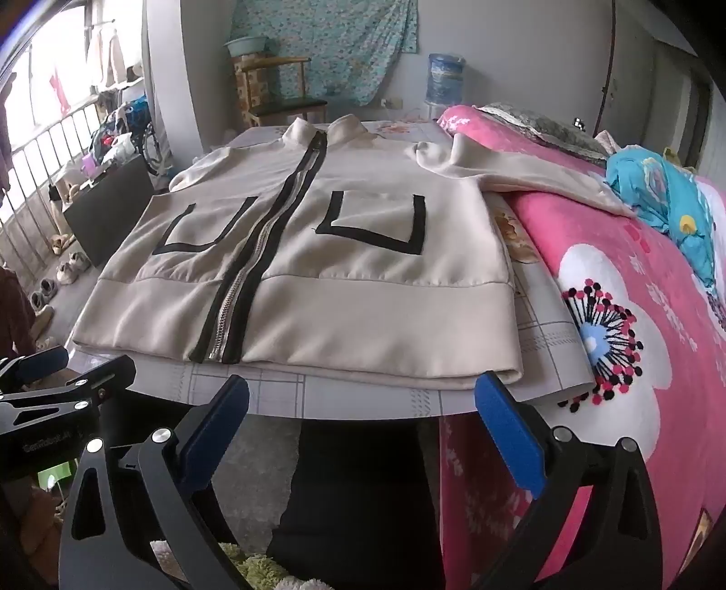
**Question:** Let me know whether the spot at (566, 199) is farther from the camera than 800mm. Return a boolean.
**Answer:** false

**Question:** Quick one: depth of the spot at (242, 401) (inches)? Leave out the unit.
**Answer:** 4

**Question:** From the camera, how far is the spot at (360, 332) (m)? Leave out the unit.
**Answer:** 0.22

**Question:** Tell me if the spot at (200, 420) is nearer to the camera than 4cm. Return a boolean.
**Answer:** false

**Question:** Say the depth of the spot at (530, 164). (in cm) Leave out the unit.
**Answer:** 41

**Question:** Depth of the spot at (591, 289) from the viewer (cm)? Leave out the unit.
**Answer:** 23

